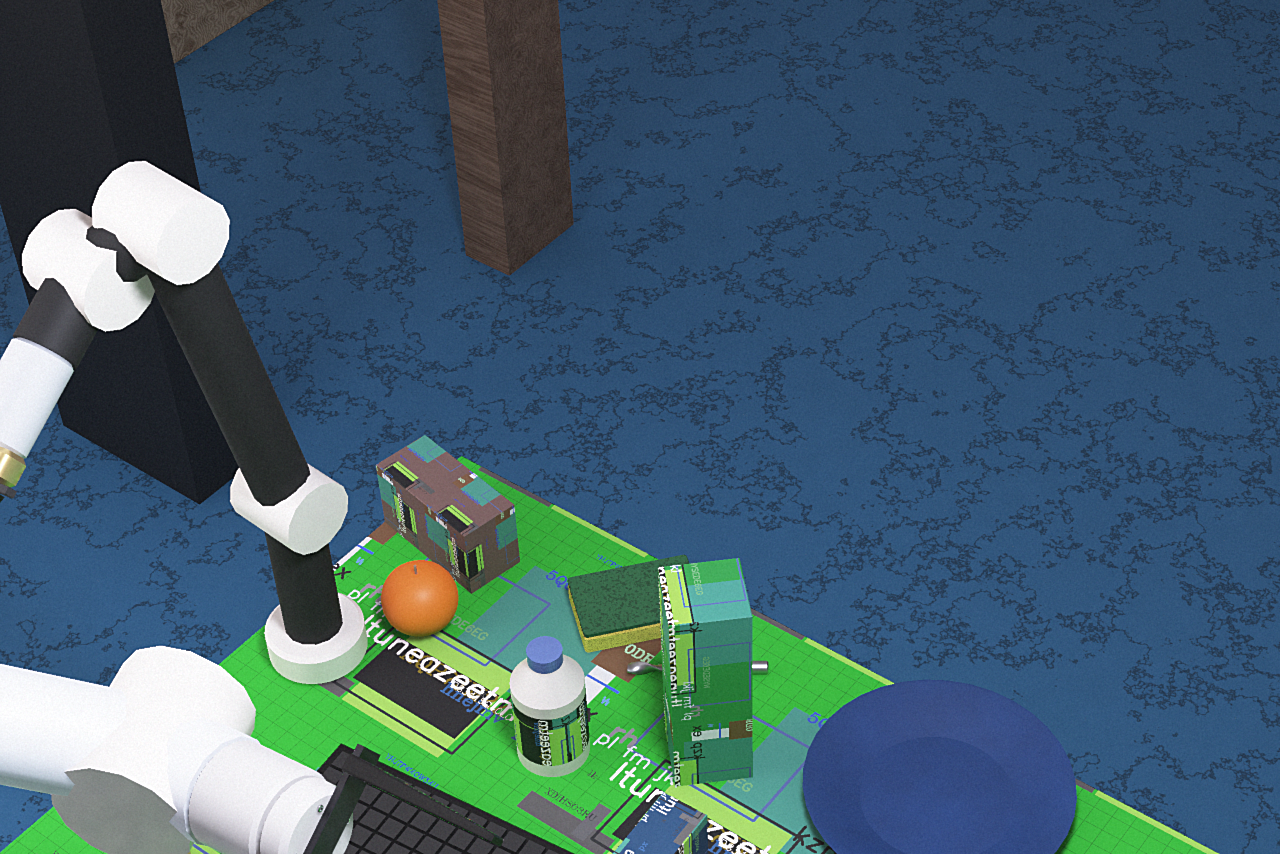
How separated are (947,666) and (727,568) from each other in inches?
47.54

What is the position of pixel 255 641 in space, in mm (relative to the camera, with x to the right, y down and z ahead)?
(-349, 194, 2025)

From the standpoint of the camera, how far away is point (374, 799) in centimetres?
186.7

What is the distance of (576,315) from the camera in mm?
3493

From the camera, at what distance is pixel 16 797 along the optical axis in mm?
2830

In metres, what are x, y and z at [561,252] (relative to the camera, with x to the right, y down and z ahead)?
(-0.127, -0.282, 3.611)

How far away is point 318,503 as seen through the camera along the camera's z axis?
73.17 inches

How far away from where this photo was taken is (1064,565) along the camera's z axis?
3.062 metres

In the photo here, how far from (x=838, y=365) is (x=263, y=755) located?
2031mm

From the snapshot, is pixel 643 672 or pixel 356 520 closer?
pixel 643 672

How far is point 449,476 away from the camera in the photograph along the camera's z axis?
2064mm

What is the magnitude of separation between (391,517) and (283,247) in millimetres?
1618

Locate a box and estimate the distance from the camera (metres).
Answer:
(707, 671), 1.791 metres

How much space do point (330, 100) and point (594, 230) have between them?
2.029ft

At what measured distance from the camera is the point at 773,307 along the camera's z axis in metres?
3.490

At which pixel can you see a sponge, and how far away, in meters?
[619,604], 2.006 meters

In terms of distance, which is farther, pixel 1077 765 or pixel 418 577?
pixel 1077 765

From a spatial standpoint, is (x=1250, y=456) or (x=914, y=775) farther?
(x=1250, y=456)

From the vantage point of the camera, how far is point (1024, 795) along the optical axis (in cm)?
185.8
